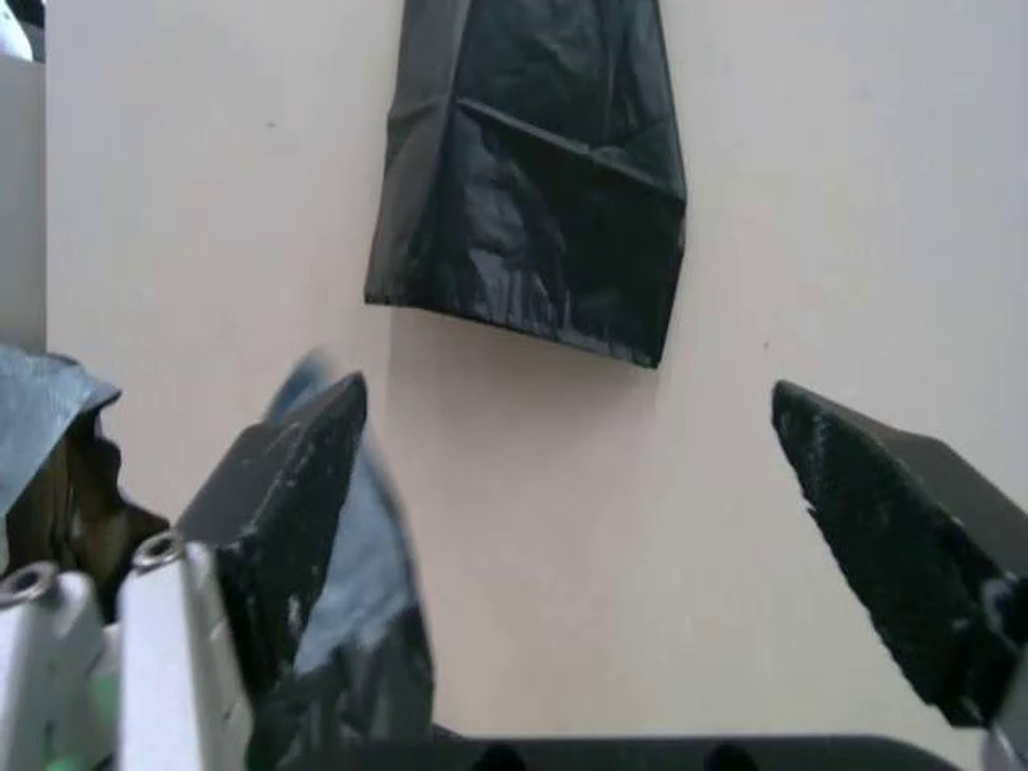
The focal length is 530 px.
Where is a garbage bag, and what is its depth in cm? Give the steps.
Pixel: (534, 209)
Endpoints: (387, 145), (684, 188)
Span in pixels = √((684 − 387)² + (188 − 145)²) = 300 px
Actual span ≈ 24.7 cm
Distance = focal length × actual span / span in pixels = 530 × 24.7 / 300 = 43.6 cm
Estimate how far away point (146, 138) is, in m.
0.56
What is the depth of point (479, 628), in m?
0.54
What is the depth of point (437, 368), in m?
0.51
